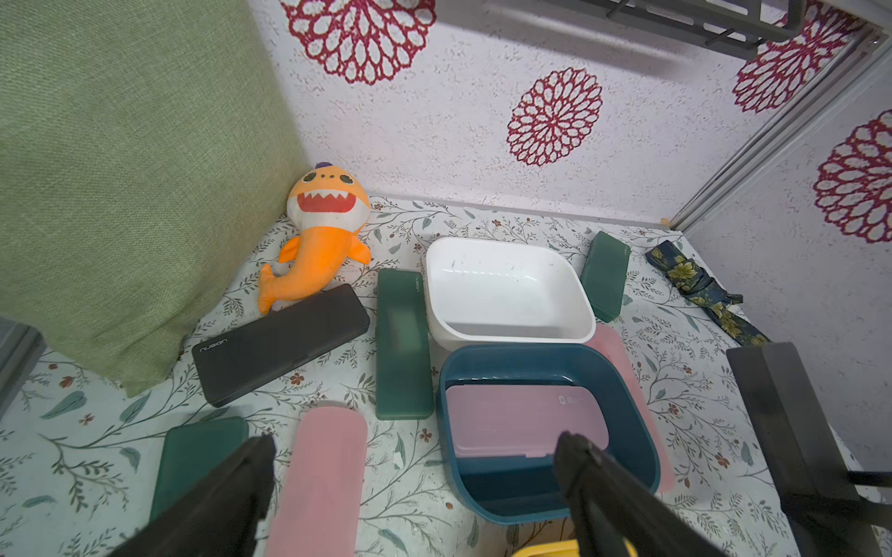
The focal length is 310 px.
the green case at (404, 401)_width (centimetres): 7
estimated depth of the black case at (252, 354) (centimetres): 36
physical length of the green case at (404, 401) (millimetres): 193
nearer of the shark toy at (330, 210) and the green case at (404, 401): green case
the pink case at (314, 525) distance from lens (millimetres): 292
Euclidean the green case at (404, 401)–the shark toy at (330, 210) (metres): 0.25
